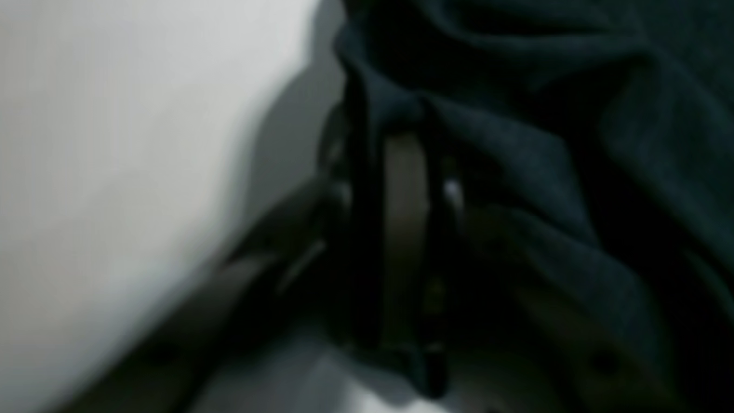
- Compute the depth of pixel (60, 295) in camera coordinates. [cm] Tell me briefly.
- Relative to the camera, pixel (60, 295) sits at a depth of 11 cm.
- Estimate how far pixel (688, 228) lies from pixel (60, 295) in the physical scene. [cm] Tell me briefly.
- The 3D distance between pixel (60, 295) and pixel (688, 228) comes to 15 cm.
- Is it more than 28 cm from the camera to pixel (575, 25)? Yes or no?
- no
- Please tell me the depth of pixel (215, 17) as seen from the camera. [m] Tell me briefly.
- Relative to the camera, pixel (215, 17) sits at a depth of 0.12 m.
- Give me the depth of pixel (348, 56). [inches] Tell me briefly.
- Looking through the camera, pixel (348, 56) is about 5 in away.
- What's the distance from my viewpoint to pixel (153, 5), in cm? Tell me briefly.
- Pixel (153, 5) has a depth from the camera of 11 cm.
